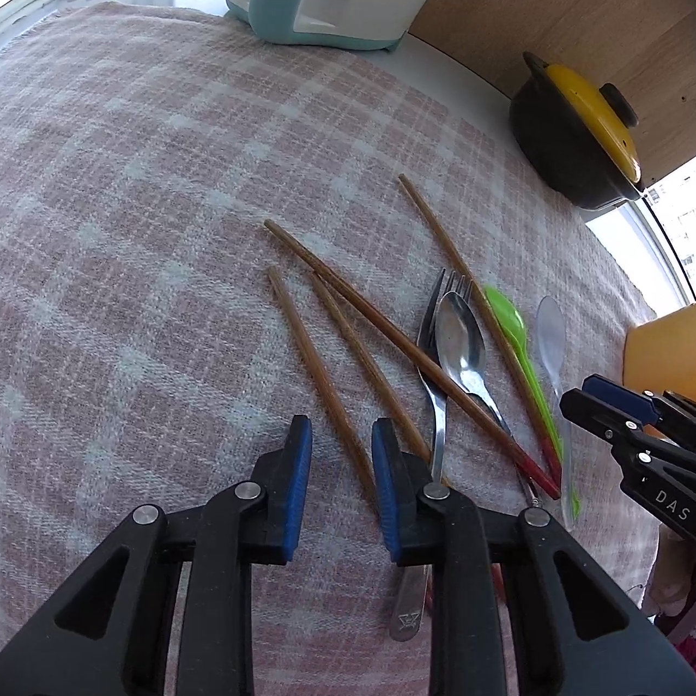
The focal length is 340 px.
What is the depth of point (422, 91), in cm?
21.4
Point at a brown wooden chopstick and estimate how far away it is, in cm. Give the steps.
Pixel: (417, 444)
Edge pixels: (313, 272), (428, 462)
Apparent size = √((428 - 313)² + (462 - 272)²) = 222 px
Real size ≈ 9.7 cm
Depth = focal length · real size / apparent size = 340 · 9.7 / 222 = 14.9 cm
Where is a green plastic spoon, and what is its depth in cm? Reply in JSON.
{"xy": [511, 324], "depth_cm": 17.2}
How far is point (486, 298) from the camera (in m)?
0.170
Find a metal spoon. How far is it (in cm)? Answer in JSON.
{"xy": [457, 331], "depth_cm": 15.5}
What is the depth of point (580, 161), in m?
0.199
